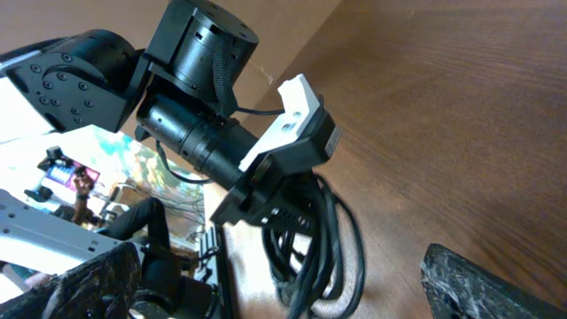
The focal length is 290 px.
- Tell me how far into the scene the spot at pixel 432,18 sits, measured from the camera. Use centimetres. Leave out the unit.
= 48.6
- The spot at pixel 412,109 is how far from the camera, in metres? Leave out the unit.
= 0.410
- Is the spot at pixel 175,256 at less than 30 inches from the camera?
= yep
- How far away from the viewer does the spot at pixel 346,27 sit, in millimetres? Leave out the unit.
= 731
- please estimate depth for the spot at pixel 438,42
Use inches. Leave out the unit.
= 17.4
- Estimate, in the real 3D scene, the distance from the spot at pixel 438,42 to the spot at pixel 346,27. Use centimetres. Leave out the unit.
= 33.7
